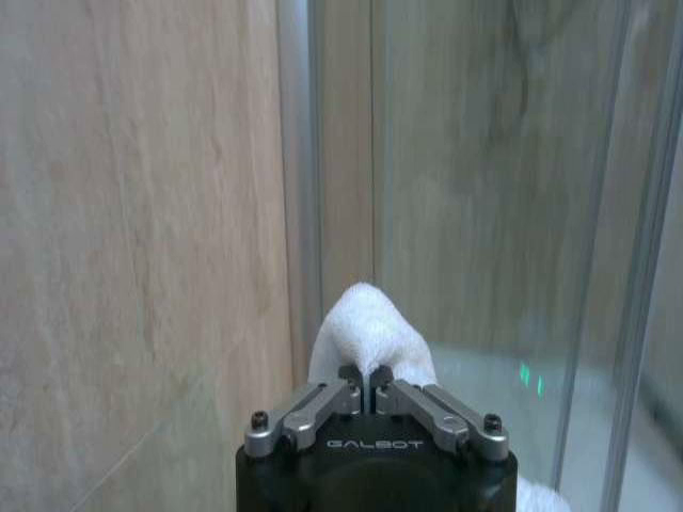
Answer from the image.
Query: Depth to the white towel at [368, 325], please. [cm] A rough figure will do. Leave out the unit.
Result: 19
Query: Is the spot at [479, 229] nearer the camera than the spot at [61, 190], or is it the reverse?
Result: spot at [61, 190]
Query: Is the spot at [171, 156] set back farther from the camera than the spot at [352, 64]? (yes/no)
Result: No.
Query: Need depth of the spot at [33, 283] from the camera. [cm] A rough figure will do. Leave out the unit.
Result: 18
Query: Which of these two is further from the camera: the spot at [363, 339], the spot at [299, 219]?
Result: spot at [299, 219]
